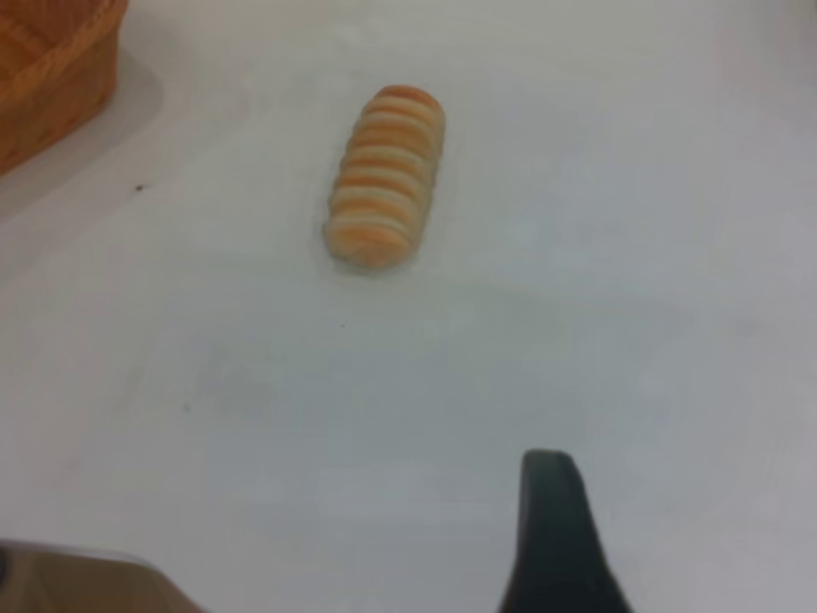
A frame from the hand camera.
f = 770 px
Does the bread at 384,171 have a width larger than 10 cm? nope
What's the distance from my viewpoint to the bread at 384,171? roughly 50.2 cm
